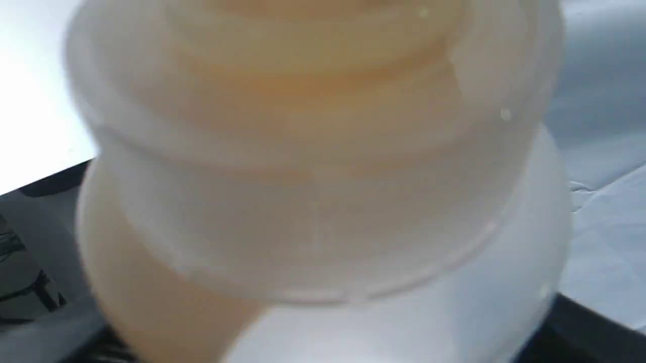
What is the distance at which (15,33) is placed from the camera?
241 mm

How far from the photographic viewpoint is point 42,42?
25.8cm

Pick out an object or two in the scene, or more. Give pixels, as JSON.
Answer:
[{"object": "bottle", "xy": [323, 177]}]
